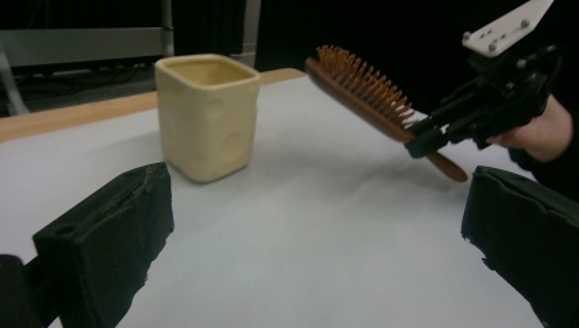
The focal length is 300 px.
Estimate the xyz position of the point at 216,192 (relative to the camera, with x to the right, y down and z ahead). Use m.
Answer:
(-0.076, 0.029, 0.310)

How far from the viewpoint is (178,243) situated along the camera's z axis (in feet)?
0.82

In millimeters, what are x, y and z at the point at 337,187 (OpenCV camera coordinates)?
(57, 28, 352)

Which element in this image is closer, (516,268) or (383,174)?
(516,268)

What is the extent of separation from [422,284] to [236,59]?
257.0 centimetres

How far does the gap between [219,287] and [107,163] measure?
7.68 inches

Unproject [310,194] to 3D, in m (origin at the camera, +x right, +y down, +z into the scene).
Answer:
(0.024, 0.034, 0.332)

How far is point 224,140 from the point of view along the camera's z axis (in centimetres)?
29.4

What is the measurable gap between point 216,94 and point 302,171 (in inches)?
5.97

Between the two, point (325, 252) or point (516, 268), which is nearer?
point (516, 268)

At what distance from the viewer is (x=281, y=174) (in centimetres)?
35.5

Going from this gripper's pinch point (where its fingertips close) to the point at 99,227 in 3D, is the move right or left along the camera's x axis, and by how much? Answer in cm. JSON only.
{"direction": "left", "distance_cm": 4.8}

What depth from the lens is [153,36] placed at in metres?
1.62

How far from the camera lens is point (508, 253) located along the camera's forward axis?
75 mm

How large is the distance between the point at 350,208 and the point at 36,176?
0.32m

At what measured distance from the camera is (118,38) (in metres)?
1.51

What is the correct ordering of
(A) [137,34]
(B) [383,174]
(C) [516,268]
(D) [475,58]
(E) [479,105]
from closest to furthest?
(C) [516,268] < (D) [475,58] < (E) [479,105] < (B) [383,174] < (A) [137,34]

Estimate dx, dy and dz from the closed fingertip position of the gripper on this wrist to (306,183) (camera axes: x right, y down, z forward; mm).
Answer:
(10, 15, 235)

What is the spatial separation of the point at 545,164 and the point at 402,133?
17.1cm

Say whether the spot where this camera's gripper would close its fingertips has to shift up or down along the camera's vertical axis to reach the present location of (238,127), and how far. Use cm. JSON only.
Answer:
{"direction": "up", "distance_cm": 4.4}

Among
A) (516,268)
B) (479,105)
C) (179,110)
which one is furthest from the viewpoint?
(479,105)

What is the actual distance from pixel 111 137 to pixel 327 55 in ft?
0.89

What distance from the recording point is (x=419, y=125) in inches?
13.53

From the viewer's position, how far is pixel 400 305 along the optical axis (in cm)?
23.8

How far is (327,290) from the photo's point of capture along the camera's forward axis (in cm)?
23.8

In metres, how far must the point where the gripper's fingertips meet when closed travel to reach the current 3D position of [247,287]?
0.15

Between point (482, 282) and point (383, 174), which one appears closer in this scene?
point (482, 282)
